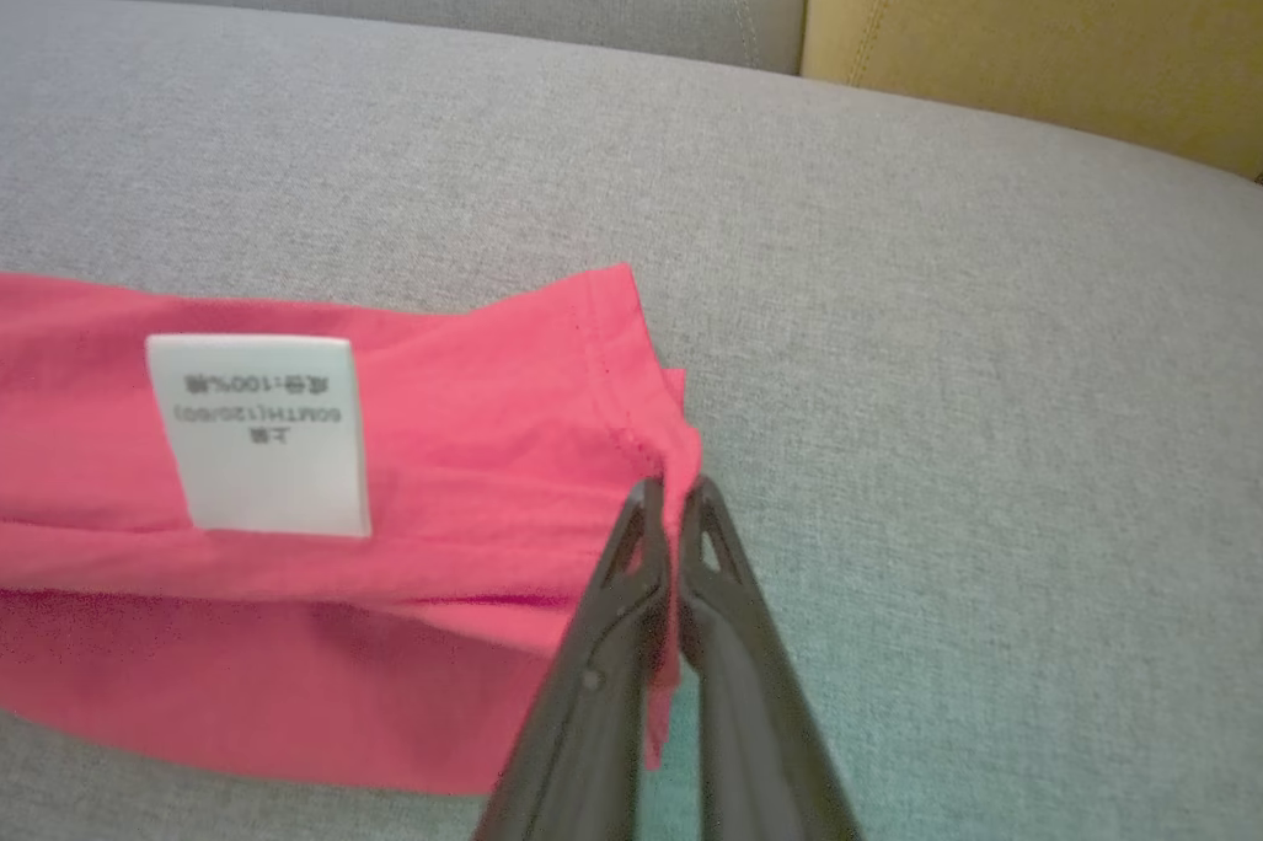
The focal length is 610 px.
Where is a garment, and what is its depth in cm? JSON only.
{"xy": [267, 654], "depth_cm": 12.4}
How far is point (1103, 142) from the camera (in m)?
0.30
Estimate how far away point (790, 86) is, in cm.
28.2
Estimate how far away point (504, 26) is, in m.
0.39
